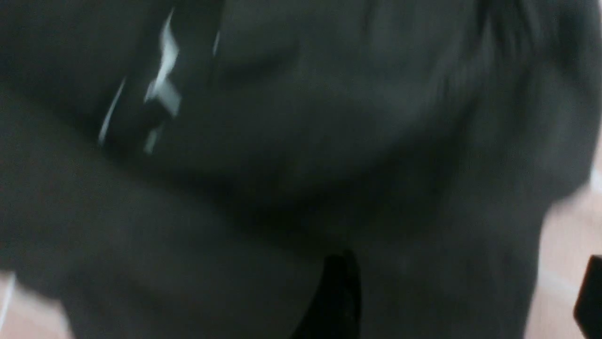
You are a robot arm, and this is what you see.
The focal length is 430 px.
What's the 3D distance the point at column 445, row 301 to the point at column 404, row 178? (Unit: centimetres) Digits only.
5.3
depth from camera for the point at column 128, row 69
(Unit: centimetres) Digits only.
19.3
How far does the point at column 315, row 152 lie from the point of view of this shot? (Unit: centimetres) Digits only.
18.0
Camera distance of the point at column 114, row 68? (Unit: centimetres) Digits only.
19.4
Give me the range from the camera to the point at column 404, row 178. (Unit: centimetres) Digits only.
17.7
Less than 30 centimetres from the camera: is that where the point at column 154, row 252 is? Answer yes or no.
yes
